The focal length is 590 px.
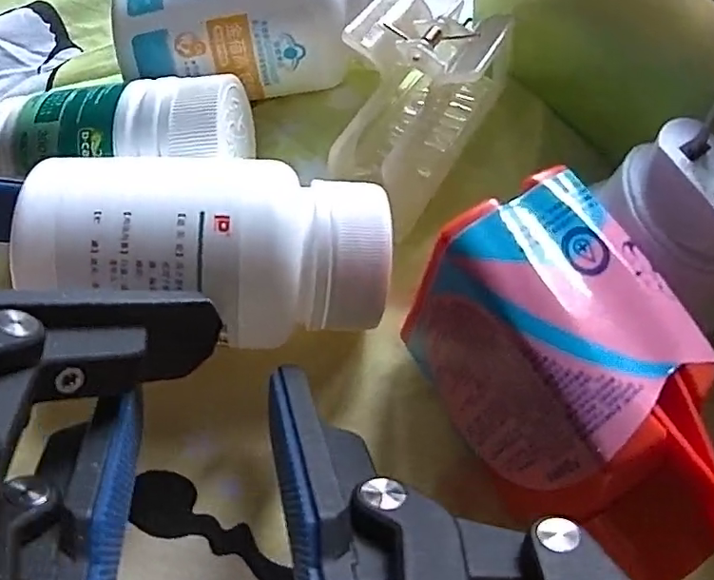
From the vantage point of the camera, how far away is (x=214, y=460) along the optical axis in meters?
0.131

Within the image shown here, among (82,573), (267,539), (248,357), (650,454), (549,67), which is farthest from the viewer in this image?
(549,67)

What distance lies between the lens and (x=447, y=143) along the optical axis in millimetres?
160

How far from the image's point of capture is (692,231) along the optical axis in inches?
4.32

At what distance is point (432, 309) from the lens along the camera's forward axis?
11.7 cm

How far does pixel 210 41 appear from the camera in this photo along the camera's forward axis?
16.1 cm

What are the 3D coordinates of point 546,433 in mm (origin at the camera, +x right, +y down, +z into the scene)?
(34, 25, 98)

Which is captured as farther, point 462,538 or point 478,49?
point 478,49

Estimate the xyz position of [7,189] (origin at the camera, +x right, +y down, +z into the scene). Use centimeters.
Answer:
(-8.4, -2.4, 12.1)

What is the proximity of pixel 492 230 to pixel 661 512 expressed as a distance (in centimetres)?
6.0

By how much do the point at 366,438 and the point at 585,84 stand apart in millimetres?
129

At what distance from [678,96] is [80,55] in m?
0.230

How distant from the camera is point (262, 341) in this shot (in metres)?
0.124

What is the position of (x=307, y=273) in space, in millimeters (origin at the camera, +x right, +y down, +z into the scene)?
(-10, -3, 122)

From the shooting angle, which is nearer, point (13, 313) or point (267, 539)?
point (13, 313)

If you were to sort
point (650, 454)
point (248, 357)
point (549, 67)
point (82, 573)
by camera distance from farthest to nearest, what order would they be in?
point (549, 67) → point (248, 357) → point (650, 454) → point (82, 573)

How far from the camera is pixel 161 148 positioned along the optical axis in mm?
139

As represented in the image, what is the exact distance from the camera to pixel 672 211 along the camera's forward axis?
0.111 meters

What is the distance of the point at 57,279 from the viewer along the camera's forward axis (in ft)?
0.358

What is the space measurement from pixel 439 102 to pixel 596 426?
0.327 feet

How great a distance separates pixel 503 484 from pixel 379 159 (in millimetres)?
86

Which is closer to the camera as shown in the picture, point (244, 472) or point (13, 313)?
point (13, 313)

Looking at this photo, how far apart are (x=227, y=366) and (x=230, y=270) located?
1.48 inches
